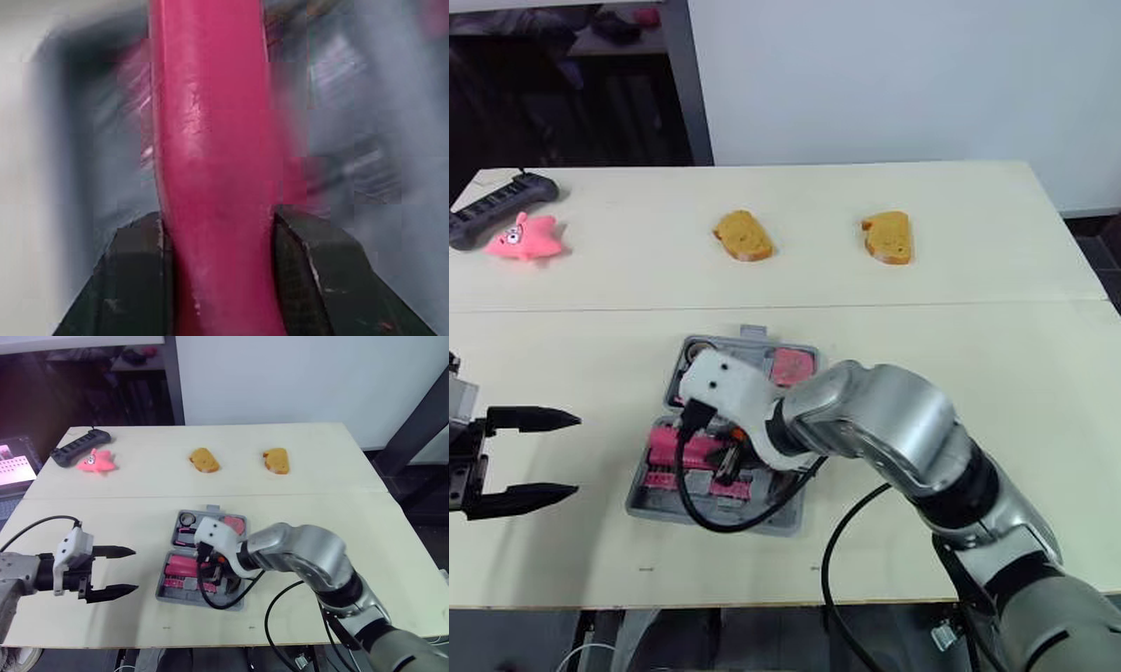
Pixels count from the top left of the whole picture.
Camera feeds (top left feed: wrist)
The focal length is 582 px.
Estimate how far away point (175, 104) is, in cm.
9.5
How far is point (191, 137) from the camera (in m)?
0.092
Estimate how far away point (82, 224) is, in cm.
20.4
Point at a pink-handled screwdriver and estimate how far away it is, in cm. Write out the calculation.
Location: (202, 79)
Opposite edges: (163, 213), (274, 206)
Size in pixels = √((274 − 163)² + (213 − 206)²) = 111 px
Real size ≈ 1.8 cm
Distance from the camera = focal length × real size / size in pixels = 582 × 1.8 / 111 = 9.4 cm
